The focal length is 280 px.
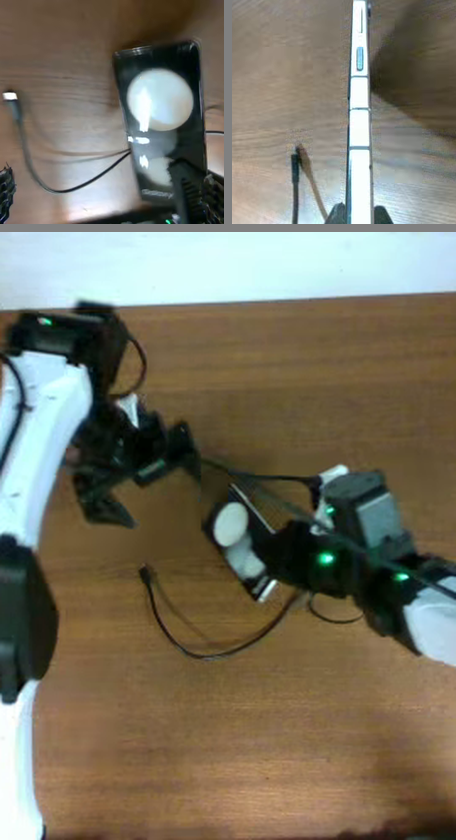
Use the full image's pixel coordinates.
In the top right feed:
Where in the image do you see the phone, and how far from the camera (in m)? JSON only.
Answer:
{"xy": [360, 93], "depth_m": 0.100}

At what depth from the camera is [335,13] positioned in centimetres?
22.0

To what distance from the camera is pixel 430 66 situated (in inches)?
6.21

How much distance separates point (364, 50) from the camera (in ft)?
0.365

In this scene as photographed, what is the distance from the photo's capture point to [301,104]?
25.3 centimetres

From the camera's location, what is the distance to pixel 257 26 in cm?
31.7

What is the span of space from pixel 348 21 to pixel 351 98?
0.126 meters

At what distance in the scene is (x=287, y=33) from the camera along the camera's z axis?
271 mm

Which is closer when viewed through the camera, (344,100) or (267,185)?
(344,100)

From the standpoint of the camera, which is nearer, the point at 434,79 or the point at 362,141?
the point at 362,141

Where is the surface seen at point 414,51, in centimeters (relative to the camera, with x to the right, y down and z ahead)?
(4.3, -3.7, 16.6)

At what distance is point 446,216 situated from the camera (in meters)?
0.150

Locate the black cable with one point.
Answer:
(295, 190)

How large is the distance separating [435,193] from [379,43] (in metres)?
0.102

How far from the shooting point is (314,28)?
0.789ft

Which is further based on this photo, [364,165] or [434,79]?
[434,79]

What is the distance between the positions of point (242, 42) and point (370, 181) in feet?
1.026

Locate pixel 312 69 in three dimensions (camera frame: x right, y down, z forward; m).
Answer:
(-0.026, -0.036, 0.241)

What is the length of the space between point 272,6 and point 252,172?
18.3 centimetres
